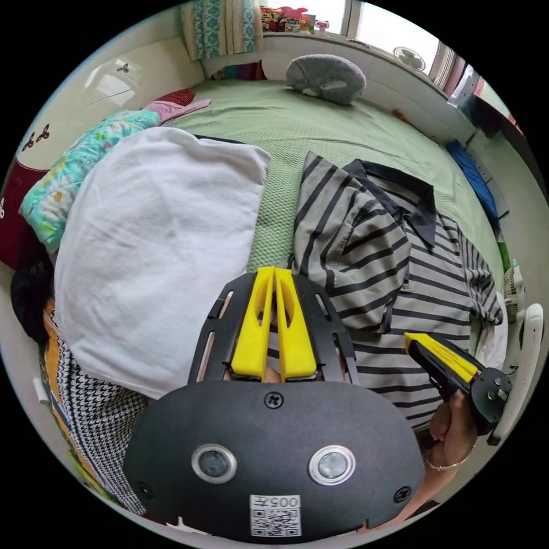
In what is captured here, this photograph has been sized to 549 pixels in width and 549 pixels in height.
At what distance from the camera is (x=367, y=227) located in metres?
0.246

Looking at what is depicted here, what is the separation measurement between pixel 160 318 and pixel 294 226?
23.6 cm

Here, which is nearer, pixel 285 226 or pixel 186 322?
pixel 186 322

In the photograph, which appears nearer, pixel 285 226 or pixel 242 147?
pixel 242 147

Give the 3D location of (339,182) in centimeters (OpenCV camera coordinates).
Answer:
(12.9, -19.6, 28.7)

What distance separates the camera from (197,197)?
0.179 metres

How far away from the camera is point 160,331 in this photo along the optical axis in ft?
0.458

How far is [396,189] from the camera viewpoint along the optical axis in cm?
31.1

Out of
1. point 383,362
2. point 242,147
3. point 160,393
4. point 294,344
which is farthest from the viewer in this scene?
point 383,362

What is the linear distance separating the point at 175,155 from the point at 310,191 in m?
0.244

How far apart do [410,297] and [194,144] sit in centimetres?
46.7

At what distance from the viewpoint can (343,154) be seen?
1.175 feet

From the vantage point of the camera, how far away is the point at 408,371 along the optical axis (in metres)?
0.220

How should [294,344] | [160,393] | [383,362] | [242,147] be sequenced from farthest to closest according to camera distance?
[383,362]
[242,147]
[160,393]
[294,344]

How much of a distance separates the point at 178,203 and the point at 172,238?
0.149ft

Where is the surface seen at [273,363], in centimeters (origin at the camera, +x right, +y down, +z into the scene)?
(-0.7, 13.2, 22.5)

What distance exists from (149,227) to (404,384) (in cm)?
48.7

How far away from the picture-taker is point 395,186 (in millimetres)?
309

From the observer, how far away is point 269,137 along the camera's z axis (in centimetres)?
35.7

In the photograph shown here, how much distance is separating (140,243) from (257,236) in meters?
0.184

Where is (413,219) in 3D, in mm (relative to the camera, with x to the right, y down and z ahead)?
(343, -145, 301)

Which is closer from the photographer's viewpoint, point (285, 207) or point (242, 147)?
point (242, 147)

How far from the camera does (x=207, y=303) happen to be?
163mm
